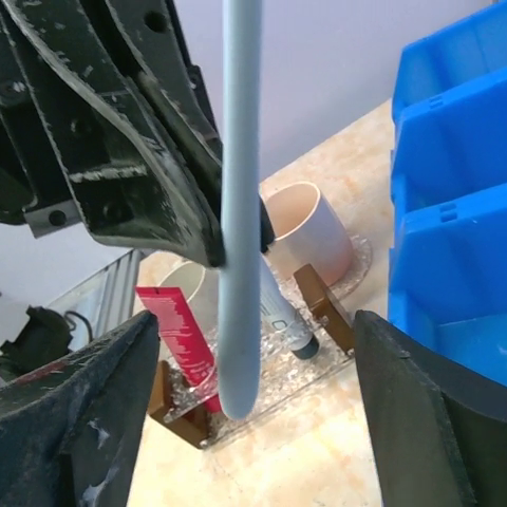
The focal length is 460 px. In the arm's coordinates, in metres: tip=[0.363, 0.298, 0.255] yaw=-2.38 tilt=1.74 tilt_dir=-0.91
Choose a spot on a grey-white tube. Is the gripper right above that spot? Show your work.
Grey-white tube: pixel (241, 208)
Going straight down, the gripper lands at: (258, 319)
Error right in the picture ~ 0.024 m (measured parallel to the ground, though from here the point appears left of the landing spot)
Error up in the picture ~ -0.017 m (measured parallel to the ground, though from here the point appears above the landing spot)
Picture right, in the arm's axes = (cos(yaw), sin(yaw)) = (cos(-2.38), sin(-2.38)) = (-0.724, -0.690)
Picture up, in the arm's axes = (-sin(yaw), cos(yaw)) = (0.690, -0.724)
Move = error right * picture right + error up * picture up = 0.024 * (-0.724, -0.690) + (-0.017) * (0.690, -0.724) = (-0.029, -0.004) m
Goal = tip + move = (0.363, 0.298) + (-0.029, -0.004) = (0.334, 0.294) m
Length of the move = sqrt((-0.029)**2 + (-0.004)**2) = 0.029 m
Lined up (within 0.02 m)? 0.029 >= 0.02, so no
